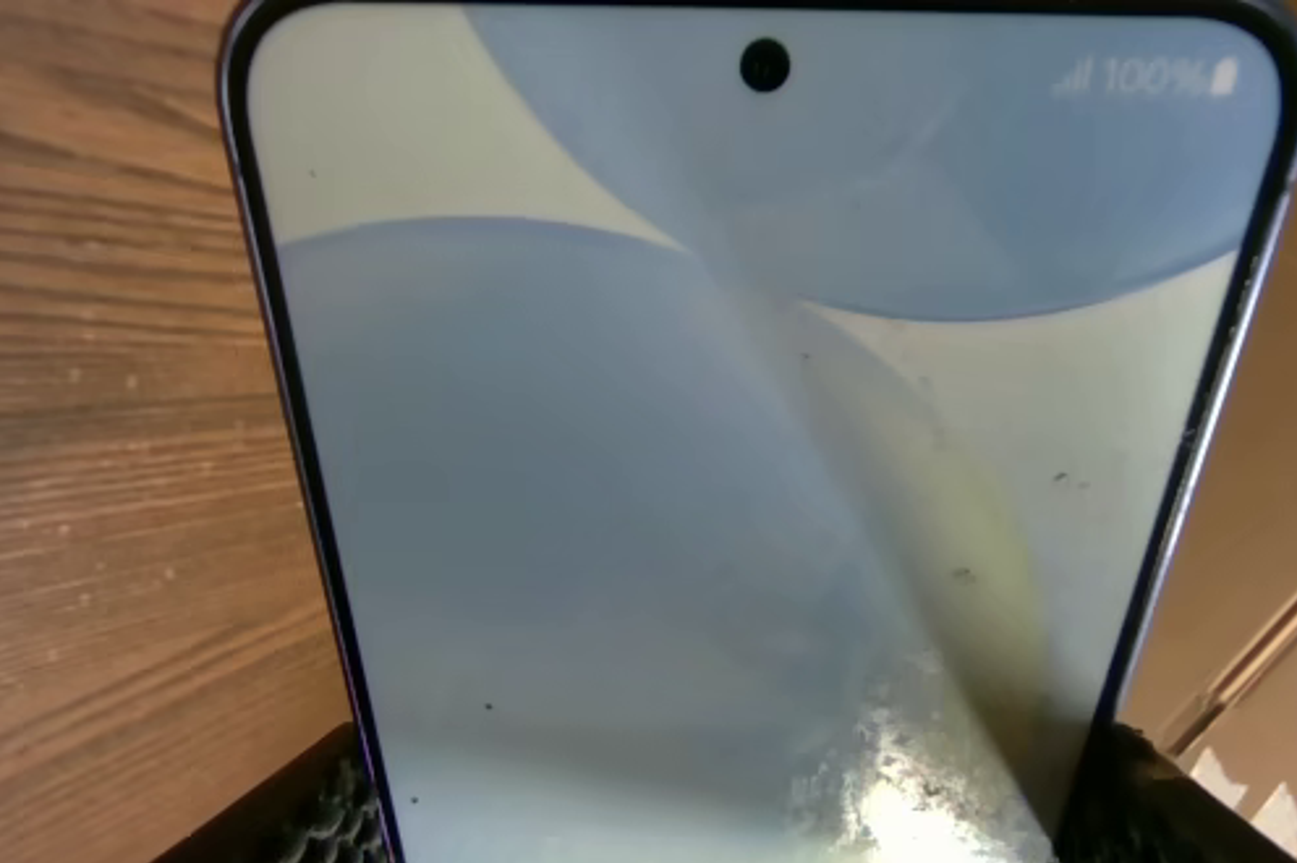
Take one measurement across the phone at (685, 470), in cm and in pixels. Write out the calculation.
Physical span ≈ 7.7 cm
Edges: (302, 470), (1196, 470)
Span in the image = 1196 − 302 = 894 px
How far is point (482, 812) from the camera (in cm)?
9.2
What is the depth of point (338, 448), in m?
0.072
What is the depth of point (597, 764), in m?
0.089
